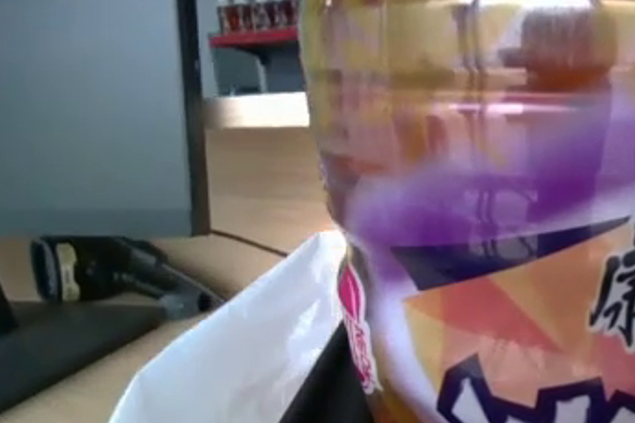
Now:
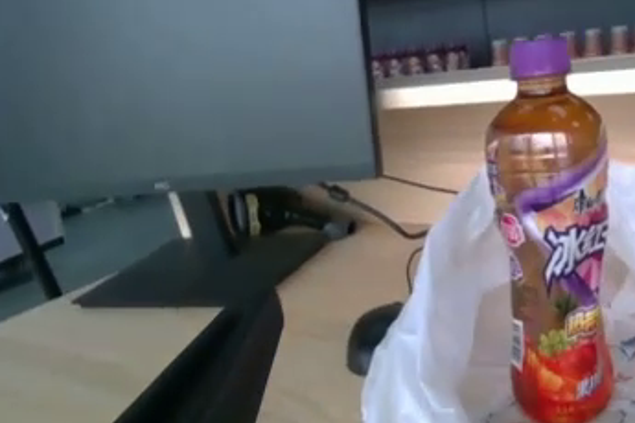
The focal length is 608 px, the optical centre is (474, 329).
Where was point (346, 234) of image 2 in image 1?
[197, 312]
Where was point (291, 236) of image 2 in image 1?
[114, 308]
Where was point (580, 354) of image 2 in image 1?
out of view
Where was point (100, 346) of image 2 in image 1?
out of view
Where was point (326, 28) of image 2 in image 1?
out of view
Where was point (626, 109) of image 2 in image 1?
hidden
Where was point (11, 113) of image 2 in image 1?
out of view
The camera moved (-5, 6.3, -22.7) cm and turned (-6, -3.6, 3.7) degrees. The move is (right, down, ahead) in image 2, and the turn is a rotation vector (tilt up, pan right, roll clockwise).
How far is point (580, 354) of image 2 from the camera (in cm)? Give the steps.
Same point in image 1: out of view, so can't triangulate
Depth by eye ≈ 35.4 cm
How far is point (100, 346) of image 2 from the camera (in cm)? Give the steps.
Same point in image 1: out of view, so can't triangulate
Depth by eye ≈ 57.5 cm
